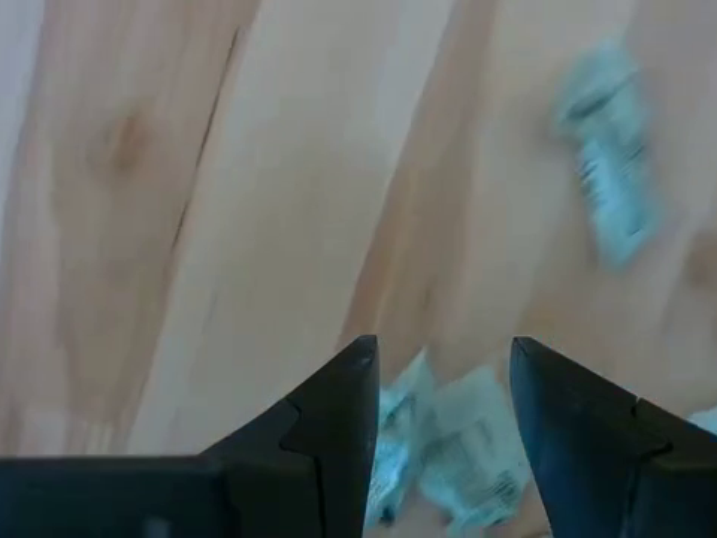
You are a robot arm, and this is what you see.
Pixel (460, 320) from pixel (139, 87), distance in m? Answer in JSON.

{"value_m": 0.098}

What depth would a depth sensor at the camera report for pixel (169, 375) in m? Answer in JSON.

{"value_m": 0.128}

Report the point-to-point distance between pixel (169, 375) and pixel (268, 114). (in m) Answer in JSON.

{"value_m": 0.070}

the depth at pixel (126, 319) in m? Answer in JSON.

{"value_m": 0.125}

